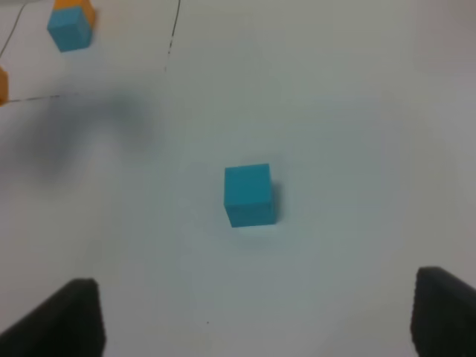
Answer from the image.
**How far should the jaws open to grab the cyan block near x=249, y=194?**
4.2 centimetres

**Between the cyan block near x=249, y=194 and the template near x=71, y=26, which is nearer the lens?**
the cyan block

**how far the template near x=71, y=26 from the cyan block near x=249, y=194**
36.8 centimetres

